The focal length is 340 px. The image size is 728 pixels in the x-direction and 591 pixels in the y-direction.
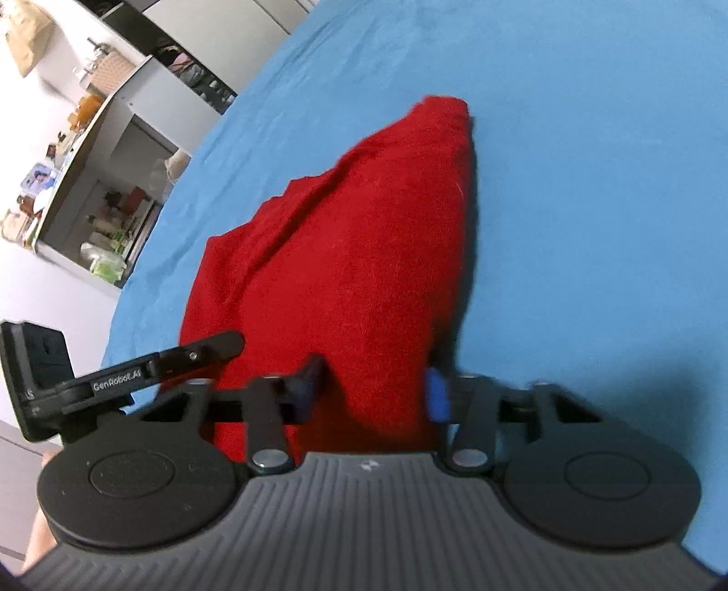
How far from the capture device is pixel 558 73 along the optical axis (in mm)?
169

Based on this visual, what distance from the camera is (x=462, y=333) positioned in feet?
0.44

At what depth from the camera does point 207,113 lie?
832mm

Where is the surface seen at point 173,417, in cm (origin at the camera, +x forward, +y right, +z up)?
(7.4, -5.1, -3.4)

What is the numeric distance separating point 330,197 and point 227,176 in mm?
305

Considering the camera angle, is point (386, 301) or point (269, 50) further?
point (269, 50)

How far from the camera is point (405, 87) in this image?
0.875 feet

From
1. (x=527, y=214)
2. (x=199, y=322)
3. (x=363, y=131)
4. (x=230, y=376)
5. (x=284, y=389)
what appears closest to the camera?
(x=284, y=389)

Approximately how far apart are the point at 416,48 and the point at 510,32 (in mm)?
115

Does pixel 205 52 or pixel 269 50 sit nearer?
pixel 205 52

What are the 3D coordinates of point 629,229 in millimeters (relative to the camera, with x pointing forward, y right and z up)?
(108, 108, 24)

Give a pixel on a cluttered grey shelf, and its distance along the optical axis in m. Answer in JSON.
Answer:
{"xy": [105, 191], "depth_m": 0.954}

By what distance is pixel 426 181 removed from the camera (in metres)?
0.15

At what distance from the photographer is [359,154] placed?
19.6cm

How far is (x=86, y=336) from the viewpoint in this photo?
929 millimetres

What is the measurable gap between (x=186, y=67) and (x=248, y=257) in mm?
1060

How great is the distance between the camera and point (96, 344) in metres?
0.96

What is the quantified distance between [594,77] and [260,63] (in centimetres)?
127.0

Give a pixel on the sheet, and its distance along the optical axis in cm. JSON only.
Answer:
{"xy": [591, 181], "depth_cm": 12.8}
